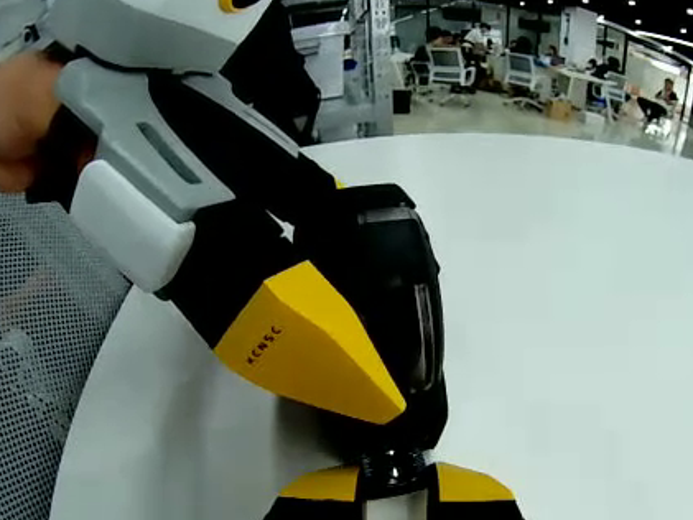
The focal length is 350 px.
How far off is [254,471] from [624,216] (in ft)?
1.183

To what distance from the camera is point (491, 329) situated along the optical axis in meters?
0.168

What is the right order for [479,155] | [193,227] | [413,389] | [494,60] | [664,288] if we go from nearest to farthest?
[193,227]
[413,389]
[664,288]
[479,155]
[494,60]

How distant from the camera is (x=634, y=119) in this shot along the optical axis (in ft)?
10.908

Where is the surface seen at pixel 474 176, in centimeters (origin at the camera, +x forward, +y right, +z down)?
(33.4, 12.9, -8.8)

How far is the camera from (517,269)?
0.206m

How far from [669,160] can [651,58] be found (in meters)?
5.204

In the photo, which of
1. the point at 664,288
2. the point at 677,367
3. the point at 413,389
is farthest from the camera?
the point at 664,288

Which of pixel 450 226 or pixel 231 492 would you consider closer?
pixel 231 492

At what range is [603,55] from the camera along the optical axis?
3425mm

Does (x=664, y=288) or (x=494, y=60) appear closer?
(x=664, y=288)

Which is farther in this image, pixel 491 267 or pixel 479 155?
pixel 479 155

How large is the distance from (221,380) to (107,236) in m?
0.120

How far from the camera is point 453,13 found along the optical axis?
4081 mm

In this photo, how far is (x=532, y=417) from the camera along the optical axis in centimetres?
12.4

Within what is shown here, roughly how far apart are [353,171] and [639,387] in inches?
12.88

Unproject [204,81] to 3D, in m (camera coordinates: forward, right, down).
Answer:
(0.126, -0.062, -0.076)

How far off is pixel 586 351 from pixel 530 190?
203mm

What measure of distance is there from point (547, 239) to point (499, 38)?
5461 millimetres

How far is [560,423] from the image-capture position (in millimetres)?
118

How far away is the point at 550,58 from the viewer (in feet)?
12.430

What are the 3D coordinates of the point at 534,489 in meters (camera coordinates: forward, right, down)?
(0.097, 0.069, 0.088)

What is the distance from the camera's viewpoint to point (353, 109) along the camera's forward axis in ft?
2.962
